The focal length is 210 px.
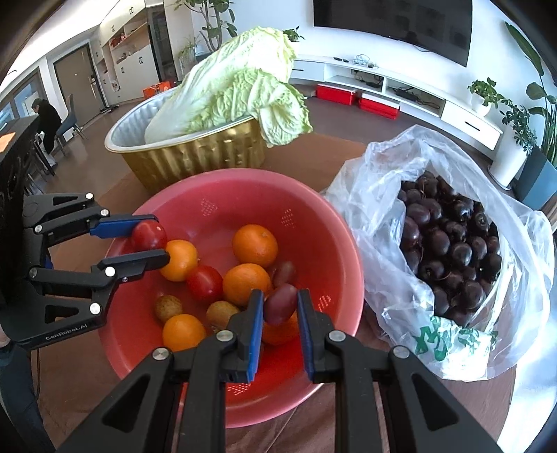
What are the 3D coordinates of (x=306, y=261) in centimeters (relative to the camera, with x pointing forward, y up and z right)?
(16.7, -1.6, 2.2)

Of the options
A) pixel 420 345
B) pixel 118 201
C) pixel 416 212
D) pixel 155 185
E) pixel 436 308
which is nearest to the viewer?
pixel 420 345

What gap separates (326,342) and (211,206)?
160mm

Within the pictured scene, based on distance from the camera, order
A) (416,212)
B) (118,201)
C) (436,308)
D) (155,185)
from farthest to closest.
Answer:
(118,201) > (155,185) > (416,212) > (436,308)

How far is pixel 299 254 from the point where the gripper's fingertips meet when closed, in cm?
5.4

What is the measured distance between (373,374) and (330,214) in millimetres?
110

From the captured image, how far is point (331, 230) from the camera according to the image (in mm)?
144

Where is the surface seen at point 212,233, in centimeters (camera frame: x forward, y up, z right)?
(20.2, 0.8, -6.5)

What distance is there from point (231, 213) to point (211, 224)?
2.4 centimetres

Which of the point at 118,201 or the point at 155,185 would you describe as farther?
the point at 118,201

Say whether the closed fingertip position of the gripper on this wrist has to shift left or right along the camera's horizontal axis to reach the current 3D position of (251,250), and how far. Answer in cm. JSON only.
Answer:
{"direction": "left", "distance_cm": 2.3}

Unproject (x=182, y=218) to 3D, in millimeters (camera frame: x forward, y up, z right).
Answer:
(186, 22, -91)

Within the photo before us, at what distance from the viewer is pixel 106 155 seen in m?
1.494

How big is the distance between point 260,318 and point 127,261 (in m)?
0.098

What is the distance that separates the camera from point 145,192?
0.864 feet

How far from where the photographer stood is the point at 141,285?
0.153 meters

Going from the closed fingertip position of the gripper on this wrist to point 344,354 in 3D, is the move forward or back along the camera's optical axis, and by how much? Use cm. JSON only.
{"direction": "back", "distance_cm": 6.3}

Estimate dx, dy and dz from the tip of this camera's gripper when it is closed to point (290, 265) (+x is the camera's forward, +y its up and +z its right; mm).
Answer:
(48, 17, 8)

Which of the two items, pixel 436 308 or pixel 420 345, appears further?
pixel 436 308

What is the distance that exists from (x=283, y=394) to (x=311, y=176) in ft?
0.791

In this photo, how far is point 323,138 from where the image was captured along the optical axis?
1.055 feet

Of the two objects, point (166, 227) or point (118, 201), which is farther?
point (118, 201)

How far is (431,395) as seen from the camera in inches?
1.65

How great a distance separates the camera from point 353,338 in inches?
2.93

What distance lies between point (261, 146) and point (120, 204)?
0.746 ft

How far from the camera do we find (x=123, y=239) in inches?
5.74

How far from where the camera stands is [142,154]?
0.166 metres
